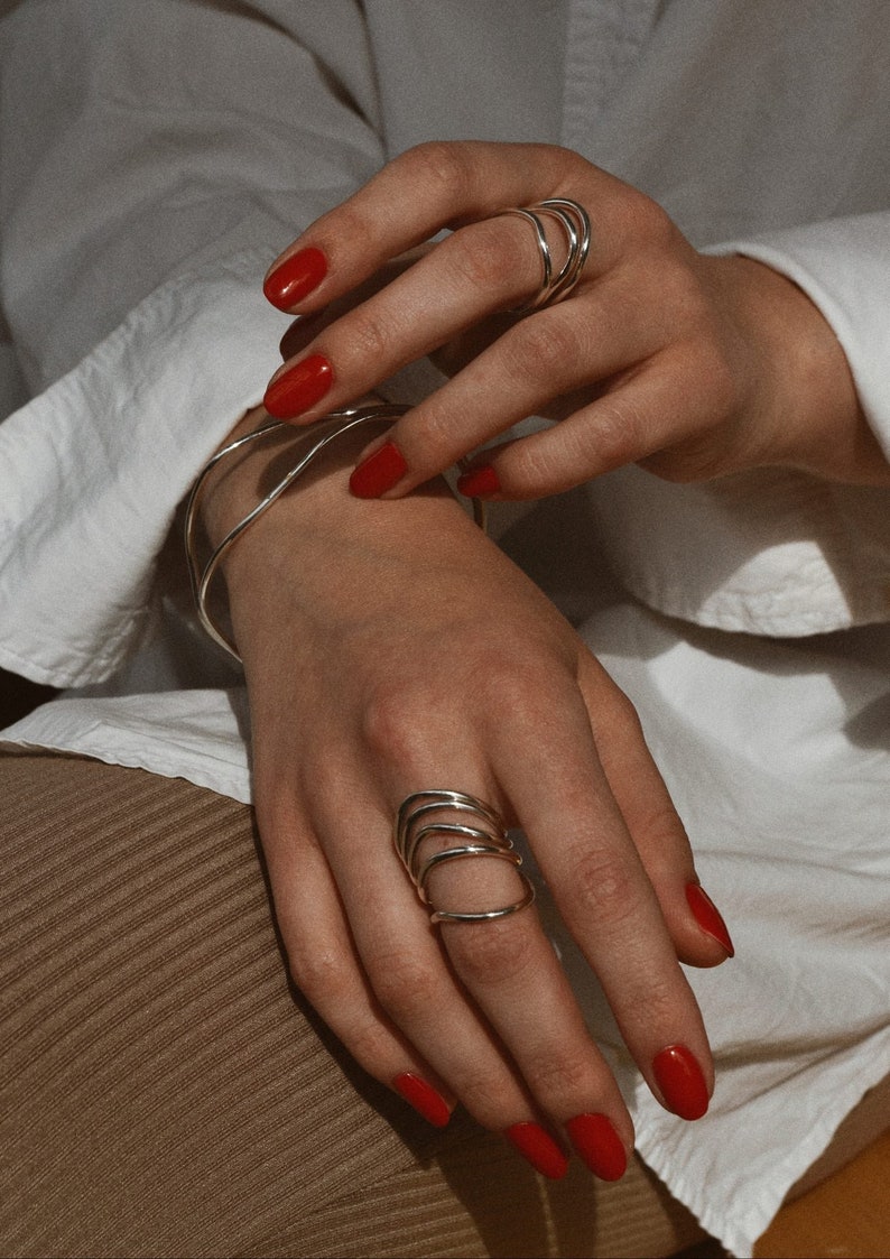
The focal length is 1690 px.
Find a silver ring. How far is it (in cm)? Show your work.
Location: (471, 846)
Opposite edges: (406, 797), (519, 909)
Size in pixels = sqrt((519 - 406)^2 + (909 - 797)^2) = 159 px
True size ≈ 3.0 cm
Depth = focal length * true size / size in pixels = 1690 * 3.0 / 159 = 31.9 cm
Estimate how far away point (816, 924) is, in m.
0.395
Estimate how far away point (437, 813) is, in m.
0.317
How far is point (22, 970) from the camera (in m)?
0.331
